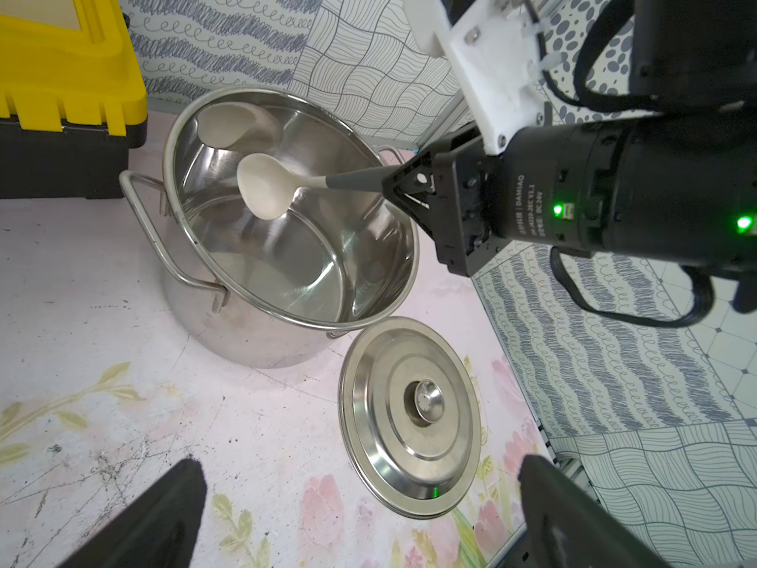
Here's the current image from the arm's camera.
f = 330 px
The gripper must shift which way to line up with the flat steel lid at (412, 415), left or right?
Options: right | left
right
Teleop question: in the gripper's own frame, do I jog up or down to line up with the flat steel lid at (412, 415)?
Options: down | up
down
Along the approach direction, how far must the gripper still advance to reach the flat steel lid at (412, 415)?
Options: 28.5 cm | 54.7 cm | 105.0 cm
28.5 cm
